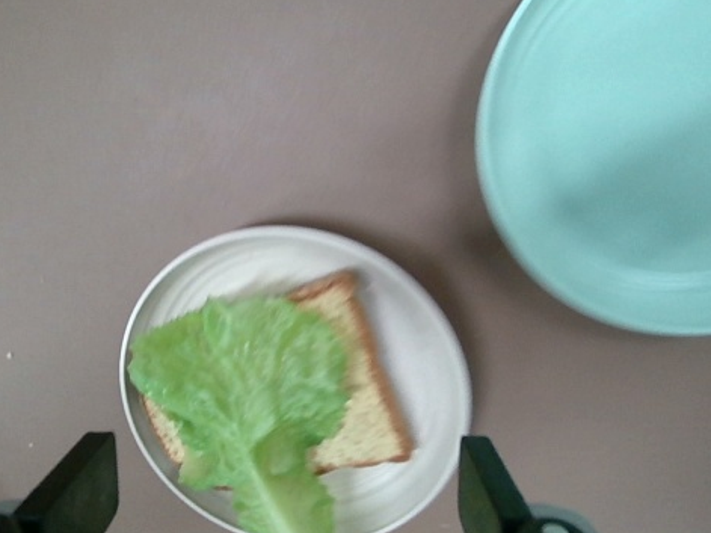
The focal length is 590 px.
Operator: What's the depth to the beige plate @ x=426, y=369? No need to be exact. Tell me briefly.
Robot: In this image, the depth of the beige plate @ x=426, y=369 is roughly 0.33 meters.
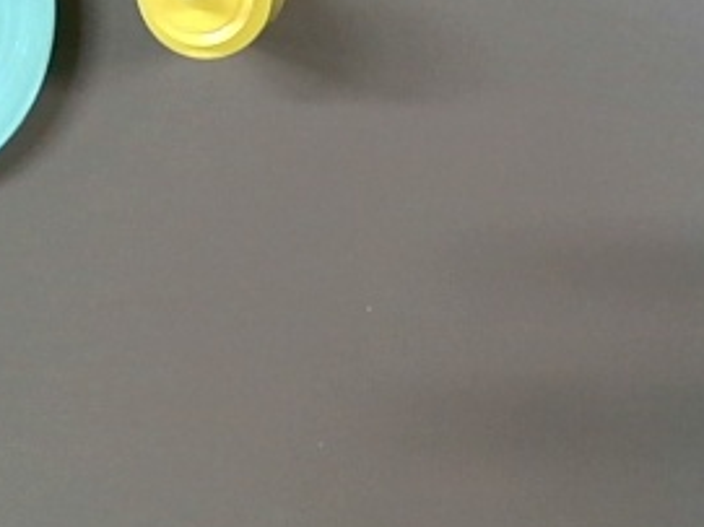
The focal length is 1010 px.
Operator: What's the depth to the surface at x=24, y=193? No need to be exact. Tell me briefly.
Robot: In this image, the depth of the surface at x=24, y=193 is roughly 0.51 meters.
